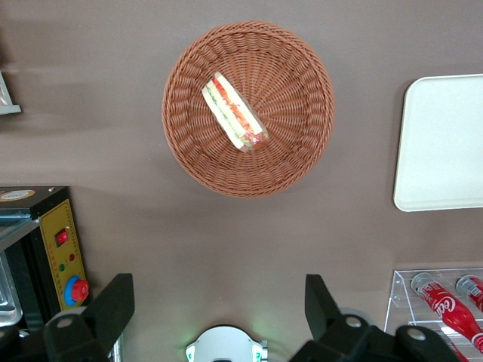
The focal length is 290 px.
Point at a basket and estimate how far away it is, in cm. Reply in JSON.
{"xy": [302, 151], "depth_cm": 54.3}
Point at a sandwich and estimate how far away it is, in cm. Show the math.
Location: (234, 113)
Endpoints: (219, 122), (247, 103)
Size in the image = sqrt((247 - 219)^2 + (122 - 103)^2) = 34 px
Real size ≈ 5.3 cm
Distance = focal length * real size / size in the image = 290 * 5.3 / 34 = 45.2 cm
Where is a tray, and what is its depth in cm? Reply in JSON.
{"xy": [445, 143], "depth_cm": 57.4}
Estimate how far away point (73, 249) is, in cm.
59.1
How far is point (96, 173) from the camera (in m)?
0.58
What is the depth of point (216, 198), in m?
0.60
